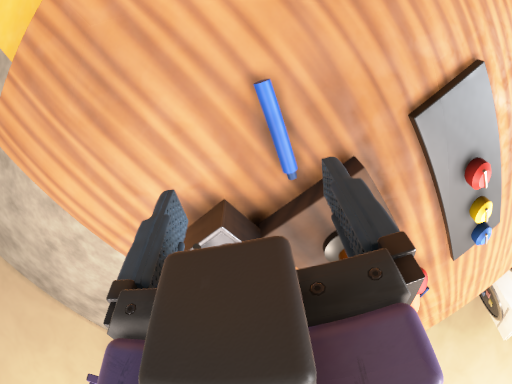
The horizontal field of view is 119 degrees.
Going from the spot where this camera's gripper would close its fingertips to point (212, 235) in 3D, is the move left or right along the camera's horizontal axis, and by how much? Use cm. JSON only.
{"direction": "left", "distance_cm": 4.1}

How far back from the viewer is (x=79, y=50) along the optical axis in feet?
0.575

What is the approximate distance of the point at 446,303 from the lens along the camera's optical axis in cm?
52.4

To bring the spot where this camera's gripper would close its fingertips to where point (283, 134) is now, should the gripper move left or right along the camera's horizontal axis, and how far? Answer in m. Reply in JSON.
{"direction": "right", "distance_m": 0.030}

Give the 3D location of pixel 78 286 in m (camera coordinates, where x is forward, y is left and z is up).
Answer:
(1.742, 1.642, -0.874)

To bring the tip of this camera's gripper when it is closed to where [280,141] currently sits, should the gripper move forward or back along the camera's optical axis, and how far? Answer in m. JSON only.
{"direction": "forward", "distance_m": 0.071}

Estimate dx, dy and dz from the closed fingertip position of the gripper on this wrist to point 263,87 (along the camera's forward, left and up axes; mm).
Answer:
(42, -10, 91)

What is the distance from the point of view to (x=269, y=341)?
35mm

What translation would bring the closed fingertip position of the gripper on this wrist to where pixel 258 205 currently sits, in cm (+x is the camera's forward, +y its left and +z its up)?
(13.1, -0.7, -1.6)

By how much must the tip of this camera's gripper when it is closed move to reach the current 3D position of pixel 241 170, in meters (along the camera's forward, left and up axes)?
(0.104, 0.012, 0.023)

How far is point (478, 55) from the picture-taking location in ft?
0.596

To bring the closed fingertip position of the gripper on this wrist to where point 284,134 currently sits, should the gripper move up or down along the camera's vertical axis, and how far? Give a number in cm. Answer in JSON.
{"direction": "up", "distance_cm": 5.4}

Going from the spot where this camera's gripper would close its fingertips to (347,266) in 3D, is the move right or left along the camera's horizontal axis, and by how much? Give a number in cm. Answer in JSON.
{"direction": "right", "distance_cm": 3.1}

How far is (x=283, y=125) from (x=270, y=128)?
0.013 meters

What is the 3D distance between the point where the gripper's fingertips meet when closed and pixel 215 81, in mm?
119

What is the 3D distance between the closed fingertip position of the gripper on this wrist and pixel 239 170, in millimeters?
108

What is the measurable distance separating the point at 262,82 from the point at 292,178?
10.4 cm

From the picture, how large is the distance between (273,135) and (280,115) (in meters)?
0.021

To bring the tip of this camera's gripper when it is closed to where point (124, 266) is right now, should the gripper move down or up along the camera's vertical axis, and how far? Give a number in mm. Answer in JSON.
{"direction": "down", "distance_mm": 35}

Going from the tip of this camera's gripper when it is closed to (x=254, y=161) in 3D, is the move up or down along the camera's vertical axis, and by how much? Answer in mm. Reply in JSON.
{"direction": "up", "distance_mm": 32}
